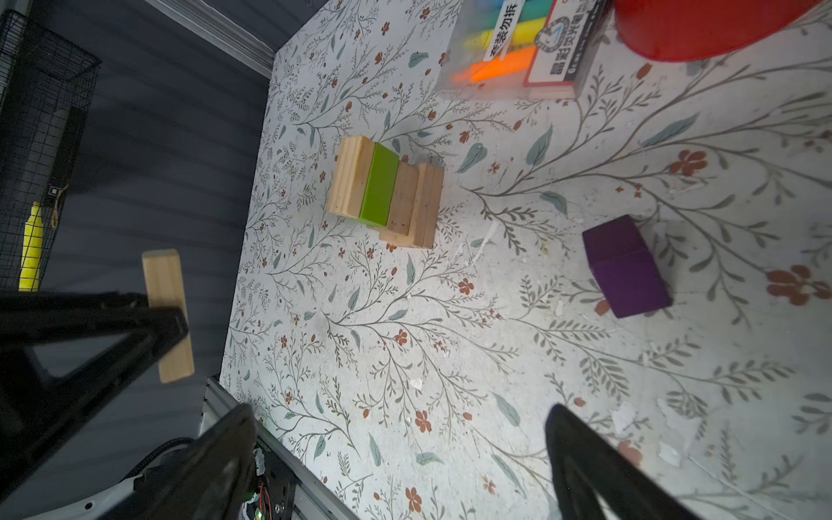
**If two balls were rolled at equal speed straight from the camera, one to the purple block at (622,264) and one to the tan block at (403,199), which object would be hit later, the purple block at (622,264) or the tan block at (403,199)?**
the tan block

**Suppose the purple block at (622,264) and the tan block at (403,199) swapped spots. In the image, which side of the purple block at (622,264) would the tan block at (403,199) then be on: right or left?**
right

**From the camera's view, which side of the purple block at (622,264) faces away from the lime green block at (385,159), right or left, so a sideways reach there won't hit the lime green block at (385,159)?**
right

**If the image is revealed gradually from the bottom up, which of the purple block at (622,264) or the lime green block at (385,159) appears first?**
the purple block

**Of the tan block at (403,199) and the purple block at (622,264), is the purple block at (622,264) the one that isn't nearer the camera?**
no

